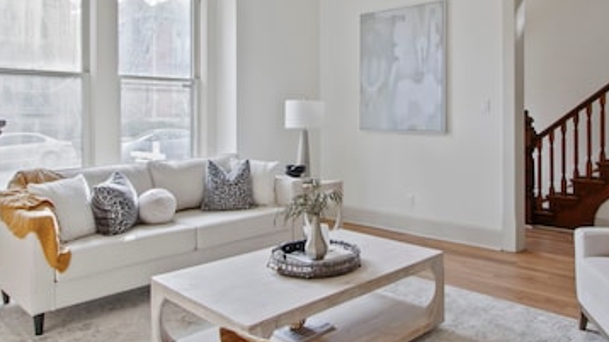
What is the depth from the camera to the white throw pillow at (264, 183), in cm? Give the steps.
Edge pixels: (266, 160), (266, 206)
Actual size parallel to the image plane ≈ 37.3 cm
Size in the image = 206 − 160 = 46 px
Focal length ≈ 510 px
Distance = focal length × actual size ÷ size in the image = 510 × 37.3 ÷ 46 = 413.5 cm
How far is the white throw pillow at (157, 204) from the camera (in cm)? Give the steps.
Edge pixels: (137, 206), (177, 206)
Actual size parallel to the image plane ≈ 26.7 cm
Size in the image = 177 − 137 = 40 px
Distance = focal length × actual size ÷ size in the image = 510 × 26.7 ÷ 40 = 340.4 cm
